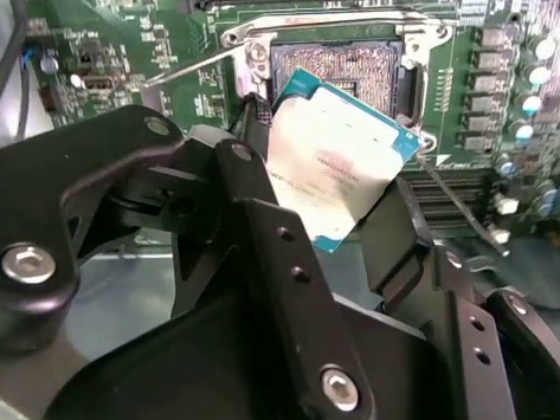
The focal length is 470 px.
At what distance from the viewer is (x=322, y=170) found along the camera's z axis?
5.95 inches

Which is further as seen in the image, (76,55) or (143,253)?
(143,253)

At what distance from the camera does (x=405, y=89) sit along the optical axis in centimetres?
22.1

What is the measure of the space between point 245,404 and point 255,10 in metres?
0.178

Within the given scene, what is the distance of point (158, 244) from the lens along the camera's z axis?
0.925 ft

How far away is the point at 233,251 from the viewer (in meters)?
0.092

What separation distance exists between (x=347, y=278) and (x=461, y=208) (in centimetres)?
7.1

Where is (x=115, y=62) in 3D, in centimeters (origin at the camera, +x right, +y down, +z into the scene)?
(-7.7, -7.0, 21.9)

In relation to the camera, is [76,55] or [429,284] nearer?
[429,284]

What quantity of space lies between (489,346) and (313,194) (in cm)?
7.8

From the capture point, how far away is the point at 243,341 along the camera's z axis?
0.243ft

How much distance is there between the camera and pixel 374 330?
0.293ft

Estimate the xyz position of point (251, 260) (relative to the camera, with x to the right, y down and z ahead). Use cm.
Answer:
(-0.5, 0.9, 8.4)

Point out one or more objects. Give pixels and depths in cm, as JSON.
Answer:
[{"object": "socket", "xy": [345, 69], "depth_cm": 21.5}]

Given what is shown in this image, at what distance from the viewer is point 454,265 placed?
0.121m

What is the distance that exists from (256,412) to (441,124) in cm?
19.9

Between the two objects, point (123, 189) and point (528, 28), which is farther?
point (528, 28)

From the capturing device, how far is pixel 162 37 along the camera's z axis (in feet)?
0.693
